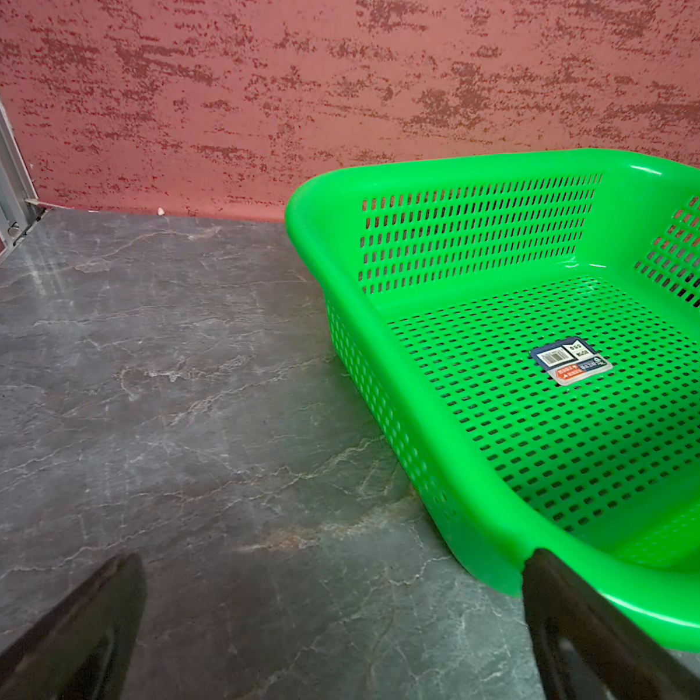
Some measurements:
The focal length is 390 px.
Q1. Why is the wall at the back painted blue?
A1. It isn't blue; it's reddish pink.

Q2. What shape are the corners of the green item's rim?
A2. The corners of the rim are rounded.

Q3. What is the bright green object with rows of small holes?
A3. It is a plastic basket.

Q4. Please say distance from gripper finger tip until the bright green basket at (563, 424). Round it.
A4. Looks like 22 centimeters.

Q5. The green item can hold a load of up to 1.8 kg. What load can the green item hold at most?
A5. Up to 1.8 kg.

